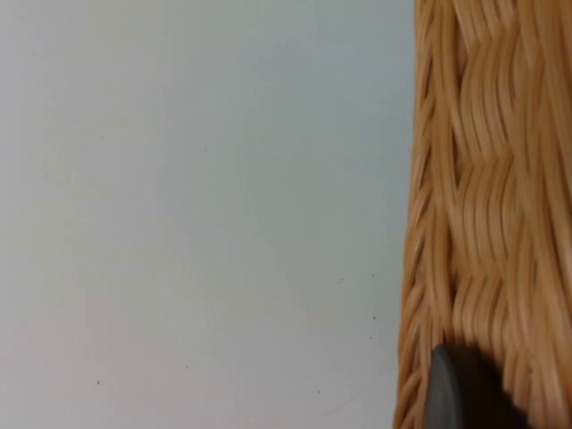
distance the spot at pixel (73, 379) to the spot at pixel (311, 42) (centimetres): 19
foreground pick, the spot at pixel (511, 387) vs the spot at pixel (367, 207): spot at pixel (511, 387)
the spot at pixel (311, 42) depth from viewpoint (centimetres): 28
